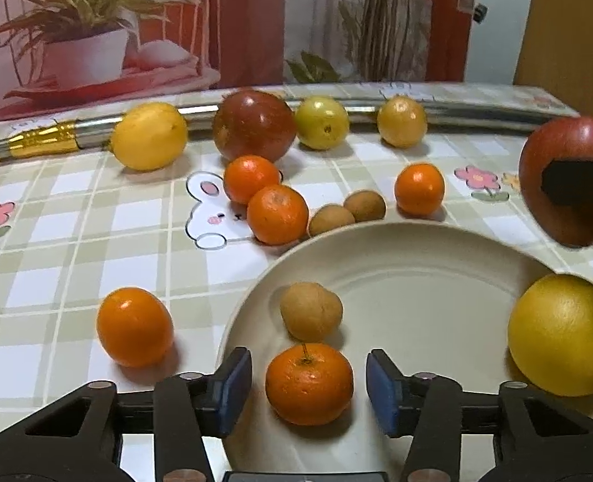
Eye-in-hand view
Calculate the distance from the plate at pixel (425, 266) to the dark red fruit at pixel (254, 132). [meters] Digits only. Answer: 0.155
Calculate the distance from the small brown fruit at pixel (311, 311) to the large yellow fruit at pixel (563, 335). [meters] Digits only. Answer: 0.111
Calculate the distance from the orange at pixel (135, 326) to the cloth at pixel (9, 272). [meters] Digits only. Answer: 0.137
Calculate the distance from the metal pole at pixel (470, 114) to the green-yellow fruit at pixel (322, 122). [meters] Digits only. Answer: 0.179
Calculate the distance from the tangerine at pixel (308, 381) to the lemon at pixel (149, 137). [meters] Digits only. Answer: 0.230
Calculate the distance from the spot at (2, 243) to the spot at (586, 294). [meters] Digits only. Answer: 0.358
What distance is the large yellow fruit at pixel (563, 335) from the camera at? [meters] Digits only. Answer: 0.144
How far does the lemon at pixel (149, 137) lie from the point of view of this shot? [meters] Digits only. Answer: 0.291
